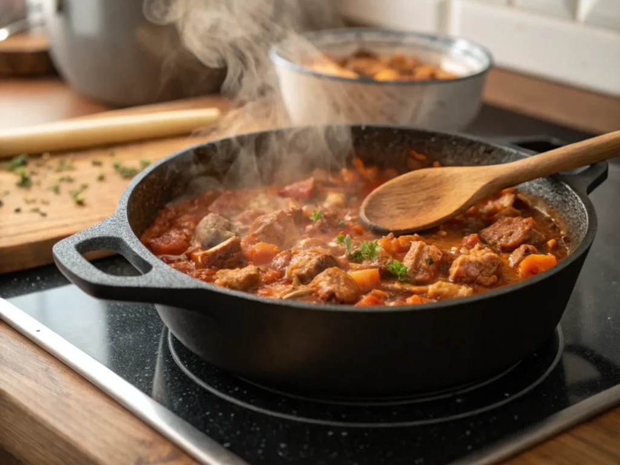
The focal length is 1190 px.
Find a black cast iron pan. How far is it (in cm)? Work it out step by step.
Location: (336, 330)
Edges: (57, 260), (570, 293)
Size in the image = sqrt((570 - 57)^2 + (293 - 260)^2) = 514 px
Real size: about 27.6 cm
Depth = focal length * real size / size in the image = 1190 * 27.6 / 514 = 63.9 cm
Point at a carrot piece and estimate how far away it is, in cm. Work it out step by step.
Location: (536, 264)
Edges: (519, 269), (554, 258)
Size in the image = sqrt((554 - 519)^2 + (269 - 258)^2) = 37 px
Real size: about 2.4 cm
Depth = focal length * real size / size in the image = 1190 * 2.4 / 37 = 77.2 cm
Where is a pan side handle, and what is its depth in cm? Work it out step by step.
Location: (118, 286)
Edges: (55, 244), (203, 289)
Size in the image = sqrt((203 - 55)^2 + (289 - 244)^2) = 155 px
Real size: about 8.1 cm
Depth = focal length * real size / size in the image = 1190 * 8.1 / 155 = 62.2 cm
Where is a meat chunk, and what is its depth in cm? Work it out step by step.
Location: (511, 234)
Edges: (480, 236), (541, 232)
Size in the image = sqrt((541 - 480)^2 + (236 - 232)^2) = 61 px
Real size: about 4.0 cm
Depth = focal length * real size / size in the image = 1190 * 4.0 / 61 = 78.0 cm
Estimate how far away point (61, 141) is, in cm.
99.4
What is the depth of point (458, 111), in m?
0.967
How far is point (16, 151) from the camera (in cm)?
97.6
